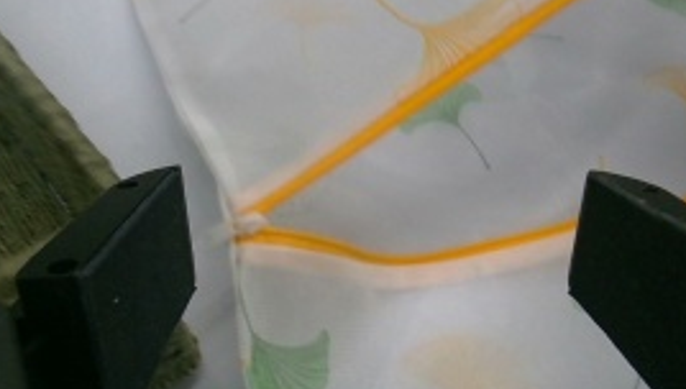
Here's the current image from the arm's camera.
Operator: Depth of the spot at pixel <648, 149> from the viewer (mm)? A rough figure will do.
Robot: Depth: 311 mm.
Operator: From the camera, how far is the spot at pixel <520, 385> (mm)? A rough figure will do.
Robot: Its depth is about 227 mm.
Operator: I want to know how far the spot at pixel <572, 310> is from the camera. Give it in mm. A rough figure will do.
Robot: About 249 mm from the camera.
Operator: I want to know how far the spot at pixel <597, 126> is from the camera. Give it in mm. A rough figure will do.
Robot: About 314 mm from the camera.
